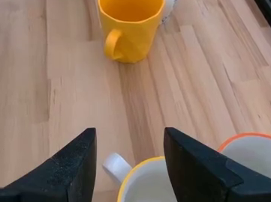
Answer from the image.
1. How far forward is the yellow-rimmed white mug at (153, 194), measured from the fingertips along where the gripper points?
About 9.7 centimetres.
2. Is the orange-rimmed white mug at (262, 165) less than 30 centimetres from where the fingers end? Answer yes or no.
Yes.
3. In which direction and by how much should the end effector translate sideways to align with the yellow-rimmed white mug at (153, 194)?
3.1 centimetres to the right.
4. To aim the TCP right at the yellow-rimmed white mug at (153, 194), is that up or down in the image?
Down.
